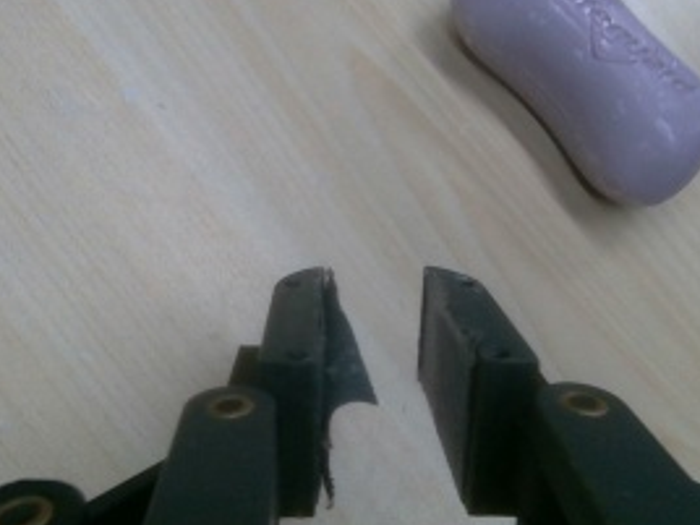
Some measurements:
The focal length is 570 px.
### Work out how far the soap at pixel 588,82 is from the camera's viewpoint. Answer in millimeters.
175 millimeters

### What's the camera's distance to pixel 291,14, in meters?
0.176 meters

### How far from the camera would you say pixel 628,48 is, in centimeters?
17.4 centimeters

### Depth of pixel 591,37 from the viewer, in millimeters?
174 millimeters

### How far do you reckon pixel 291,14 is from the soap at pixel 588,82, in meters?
0.093 meters

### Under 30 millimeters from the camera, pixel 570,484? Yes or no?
no

